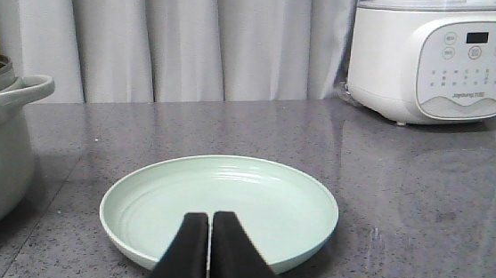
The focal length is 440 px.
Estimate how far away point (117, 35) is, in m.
0.776
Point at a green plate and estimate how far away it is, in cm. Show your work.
Pixel: (287, 212)
Edges: (100, 209), (336, 217)
Span in pixels = sqrt((336 - 100)^2 + (217 - 209)^2) = 236 px
Real span: about 19.2 cm
Depth = focal length * real span / span in pixels = 440 * 19.2 / 236 = 35.8 cm
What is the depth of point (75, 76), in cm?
78.5
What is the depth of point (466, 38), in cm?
58.1
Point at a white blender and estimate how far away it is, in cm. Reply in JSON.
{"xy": [423, 59], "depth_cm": 58.7}
